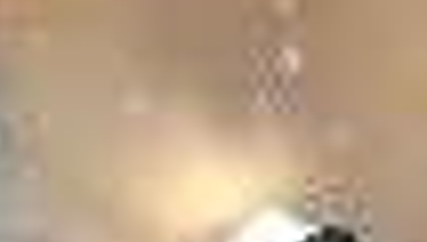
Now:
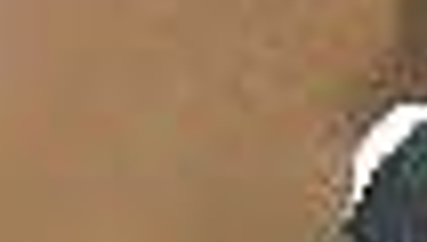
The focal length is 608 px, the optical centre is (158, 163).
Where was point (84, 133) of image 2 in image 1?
out of view
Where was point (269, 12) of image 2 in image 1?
out of view
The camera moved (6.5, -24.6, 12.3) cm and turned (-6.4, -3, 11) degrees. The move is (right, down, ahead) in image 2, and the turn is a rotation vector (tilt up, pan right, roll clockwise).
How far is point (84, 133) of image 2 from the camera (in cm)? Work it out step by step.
In image 1: out of view, so can't triangulate
Depth ~ 12.9 cm
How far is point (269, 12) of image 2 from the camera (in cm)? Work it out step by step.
In image 1: out of view, so can't triangulate
Depth ~ 9.3 cm
